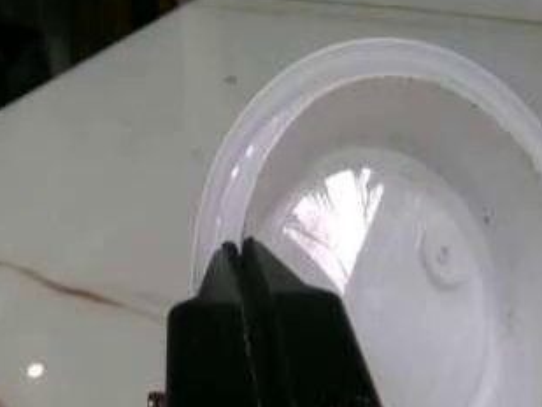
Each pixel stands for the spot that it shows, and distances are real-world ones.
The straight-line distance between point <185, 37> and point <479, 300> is 46.5 centimetres.
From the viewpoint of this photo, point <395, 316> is 16.3 centimetres away.
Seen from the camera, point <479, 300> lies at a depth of 16.4 centimetres.
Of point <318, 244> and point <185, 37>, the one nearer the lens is point <318, 244>.
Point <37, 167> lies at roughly 43.3 centimetres from the camera.
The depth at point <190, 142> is 42.8 centimetres.
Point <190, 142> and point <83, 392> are 19.4 centimetres apart.
